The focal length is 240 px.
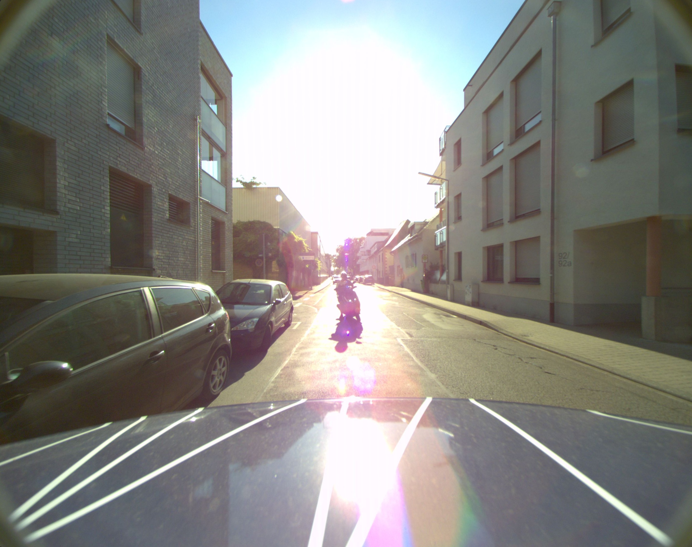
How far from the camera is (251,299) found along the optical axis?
760 centimetres

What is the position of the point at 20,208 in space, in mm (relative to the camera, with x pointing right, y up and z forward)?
(-5405, 1120, 4022)

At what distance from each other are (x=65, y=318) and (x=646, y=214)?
30.0 ft

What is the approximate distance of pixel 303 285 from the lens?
1119 inches

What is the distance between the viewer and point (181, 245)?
25.0 feet

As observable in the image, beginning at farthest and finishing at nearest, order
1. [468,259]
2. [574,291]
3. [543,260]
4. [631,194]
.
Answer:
[468,259] > [543,260] > [574,291] > [631,194]

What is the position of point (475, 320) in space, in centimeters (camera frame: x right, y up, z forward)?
(503, -175, 956)

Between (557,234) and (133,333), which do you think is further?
(557,234)

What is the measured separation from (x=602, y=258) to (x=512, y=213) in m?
3.21

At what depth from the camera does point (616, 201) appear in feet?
18.7

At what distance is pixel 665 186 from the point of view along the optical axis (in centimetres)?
498

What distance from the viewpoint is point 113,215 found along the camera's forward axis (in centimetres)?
568

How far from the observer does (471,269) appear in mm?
11876

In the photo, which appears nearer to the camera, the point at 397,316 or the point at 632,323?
the point at 632,323

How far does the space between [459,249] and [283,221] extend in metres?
15.2

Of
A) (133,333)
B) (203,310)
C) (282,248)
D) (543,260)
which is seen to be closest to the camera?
(133,333)

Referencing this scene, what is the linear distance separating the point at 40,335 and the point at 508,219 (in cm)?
1150

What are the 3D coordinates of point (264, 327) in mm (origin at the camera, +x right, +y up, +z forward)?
(-1713, -1054, 5015)

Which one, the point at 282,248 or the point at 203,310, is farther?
the point at 282,248

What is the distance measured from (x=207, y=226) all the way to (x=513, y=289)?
12.1 m

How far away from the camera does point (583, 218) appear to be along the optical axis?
6.46m

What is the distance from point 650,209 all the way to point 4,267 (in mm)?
12134

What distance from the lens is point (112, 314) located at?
6.61ft
